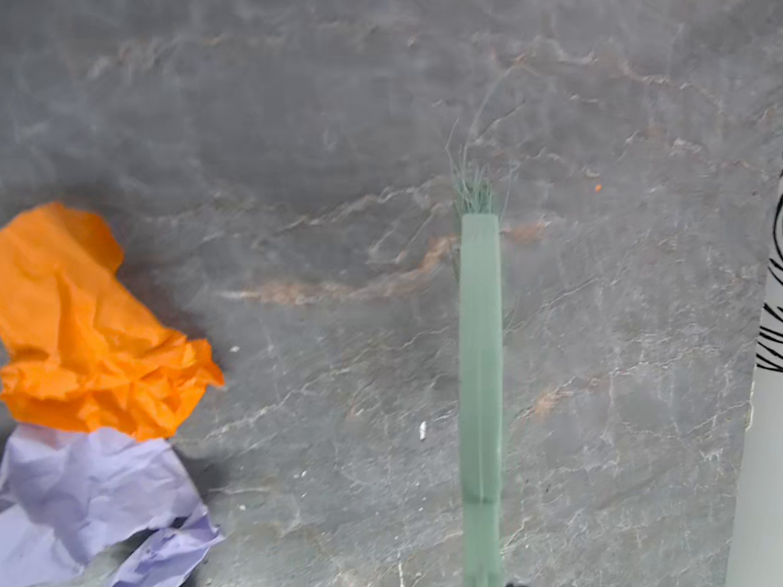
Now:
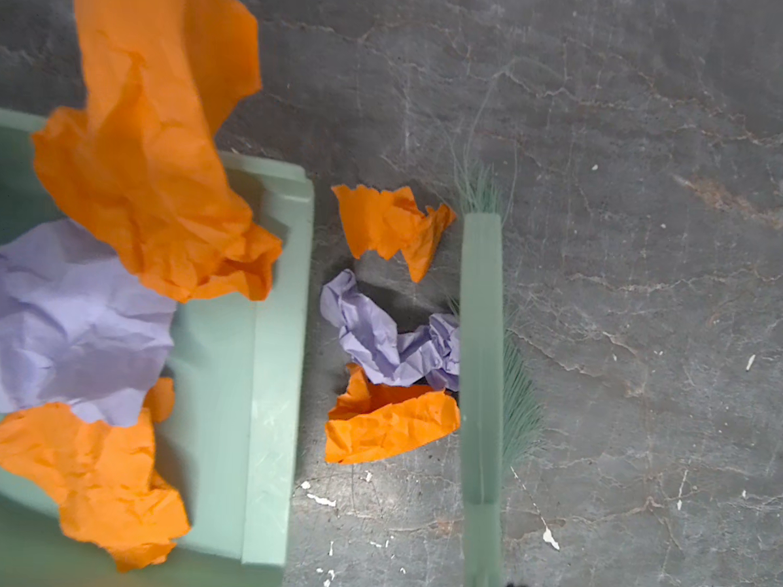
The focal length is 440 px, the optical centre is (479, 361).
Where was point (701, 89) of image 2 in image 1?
[210, 192]
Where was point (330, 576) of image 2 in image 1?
out of view
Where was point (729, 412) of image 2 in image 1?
[422, 487]
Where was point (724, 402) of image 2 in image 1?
[411, 481]
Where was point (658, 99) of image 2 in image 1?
[150, 221]
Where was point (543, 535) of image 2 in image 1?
out of view
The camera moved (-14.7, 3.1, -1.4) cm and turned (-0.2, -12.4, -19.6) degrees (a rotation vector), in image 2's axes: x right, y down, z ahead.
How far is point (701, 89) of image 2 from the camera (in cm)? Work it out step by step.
In image 1: (210, 192)
Lens distortion: small, but non-square pixels can throw off triangulation
Estimated depth ≈ 20.9 cm
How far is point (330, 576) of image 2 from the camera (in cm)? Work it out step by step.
In image 1: out of view, so can't triangulate
Estimated depth ≈ 21.6 cm
